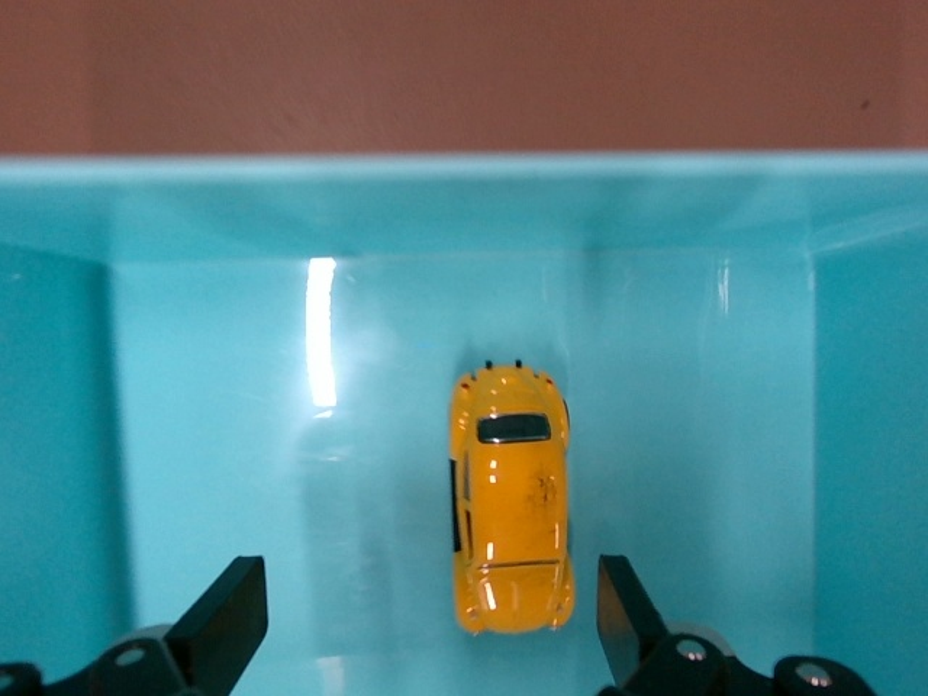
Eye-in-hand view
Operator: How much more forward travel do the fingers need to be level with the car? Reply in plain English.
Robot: About 0.028 m, forward only.
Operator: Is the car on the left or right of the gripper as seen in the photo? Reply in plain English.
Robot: Right, as far as I can tell.
